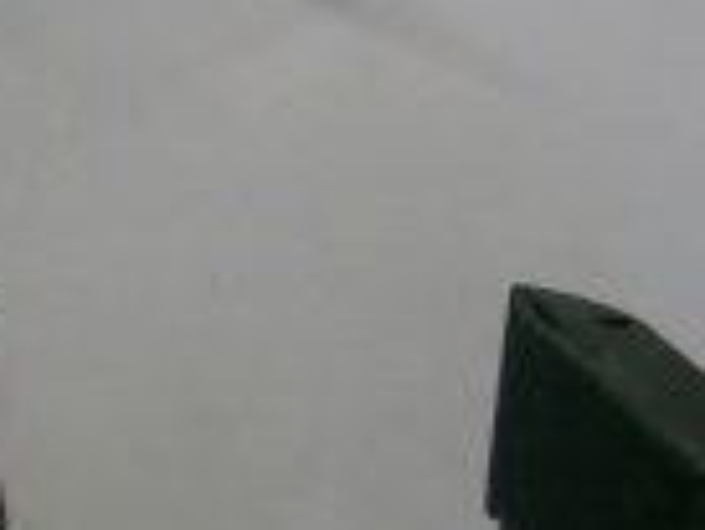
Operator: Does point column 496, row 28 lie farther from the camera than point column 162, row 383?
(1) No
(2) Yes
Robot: (2) Yes
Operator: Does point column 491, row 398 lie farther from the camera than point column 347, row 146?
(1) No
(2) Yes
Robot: (1) No
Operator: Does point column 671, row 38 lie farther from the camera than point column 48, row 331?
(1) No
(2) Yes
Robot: (2) Yes
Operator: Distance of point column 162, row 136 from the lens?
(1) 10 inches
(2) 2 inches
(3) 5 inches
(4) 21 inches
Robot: (1) 10 inches
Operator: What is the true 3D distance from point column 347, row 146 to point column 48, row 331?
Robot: 3 inches
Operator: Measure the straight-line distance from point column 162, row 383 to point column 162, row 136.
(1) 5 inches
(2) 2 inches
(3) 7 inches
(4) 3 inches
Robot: (4) 3 inches
